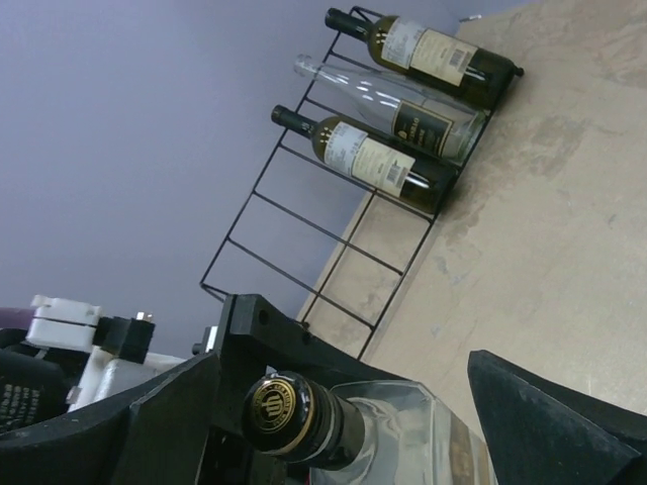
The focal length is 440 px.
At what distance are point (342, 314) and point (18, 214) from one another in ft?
1.704

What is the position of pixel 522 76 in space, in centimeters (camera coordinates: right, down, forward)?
(28.9, -24.2, 62.0)

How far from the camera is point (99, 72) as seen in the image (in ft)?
2.230

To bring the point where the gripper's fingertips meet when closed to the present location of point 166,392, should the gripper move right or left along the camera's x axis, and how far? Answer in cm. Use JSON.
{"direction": "left", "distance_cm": 4.3}

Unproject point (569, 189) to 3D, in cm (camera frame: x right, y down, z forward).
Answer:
(27.4, -5.9, 46.9)

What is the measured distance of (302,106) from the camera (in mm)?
708

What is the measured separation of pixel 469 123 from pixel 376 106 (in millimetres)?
135

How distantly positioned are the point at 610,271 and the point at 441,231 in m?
0.248

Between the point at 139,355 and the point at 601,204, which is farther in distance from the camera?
the point at 601,204

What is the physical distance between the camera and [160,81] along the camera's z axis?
71.1cm

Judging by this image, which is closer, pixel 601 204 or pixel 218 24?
pixel 601 204

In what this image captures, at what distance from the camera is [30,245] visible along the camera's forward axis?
0.702 metres

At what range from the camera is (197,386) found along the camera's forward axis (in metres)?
0.122

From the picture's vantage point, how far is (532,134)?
1.811 ft

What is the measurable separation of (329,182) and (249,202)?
15.9 centimetres

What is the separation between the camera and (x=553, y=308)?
42.5 cm

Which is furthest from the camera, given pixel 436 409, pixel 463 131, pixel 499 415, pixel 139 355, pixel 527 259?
pixel 463 131

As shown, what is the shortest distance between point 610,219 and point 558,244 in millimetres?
55

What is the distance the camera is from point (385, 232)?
2.379ft

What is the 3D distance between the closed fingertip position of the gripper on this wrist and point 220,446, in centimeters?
10.8

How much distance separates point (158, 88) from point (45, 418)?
626 millimetres

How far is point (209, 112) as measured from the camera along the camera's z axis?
74.8cm

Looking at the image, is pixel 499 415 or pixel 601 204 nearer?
pixel 499 415

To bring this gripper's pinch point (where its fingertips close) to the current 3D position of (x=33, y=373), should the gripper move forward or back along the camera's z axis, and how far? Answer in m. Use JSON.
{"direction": "forward", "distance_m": 0.052}

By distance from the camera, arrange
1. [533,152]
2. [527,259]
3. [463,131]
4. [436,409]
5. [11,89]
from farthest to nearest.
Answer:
[11,89] → [463,131] → [533,152] → [527,259] → [436,409]

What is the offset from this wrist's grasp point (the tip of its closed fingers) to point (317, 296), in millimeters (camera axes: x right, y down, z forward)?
(-16, 61, 660)

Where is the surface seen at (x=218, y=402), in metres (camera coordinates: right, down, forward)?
(-0.046, 0.071, 0.196)
